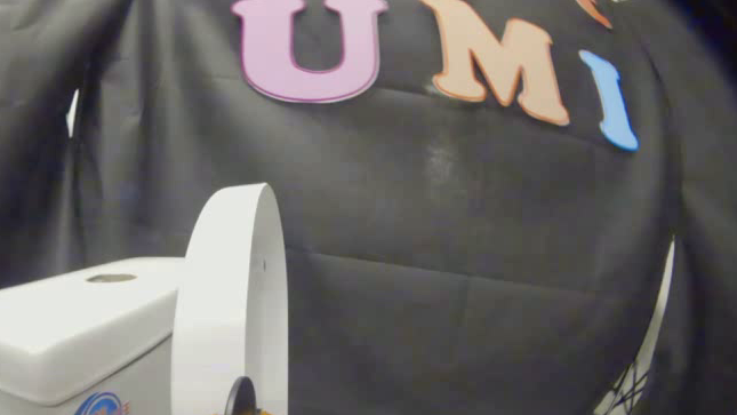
Query: Can you tell how far pixel x=89, y=304 is from the camera, in centimetres? Roughly is fine.
Result: 19 cm
Query: Now find how far pixel x=458, y=349 is from the white tank @ x=47, y=343. Answer in centimetres. Roughly is fine.
Result: 74 cm
Query: Range to pixel x=265, y=76, in centimetres? Roughly is fine.
Result: 74 cm
Query: Can you tell me which is farther away, the white tank @ x=47, y=343 or pixel x=519, y=265?
Result: Pixel x=519, y=265
Query: From the viewpoint of this shot, is pixel x=135, y=46 under 90 cm away? Answer yes or no.
Result: Yes
Query: Tell me if pixel x=458, y=349 is nearer to the camera than 100 cm. Answer yes or no.
Result: Yes
Query: Can you estimate how far pixel x=89, y=304 is from pixel x=477, y=369, in centimetres? Roughly is fine.
Result: 75 cm
Query: Where along the depth axis is pixel x=477, y=369, counting from the camera, in centimetres? Roughly is fine.
Result: 72 cm
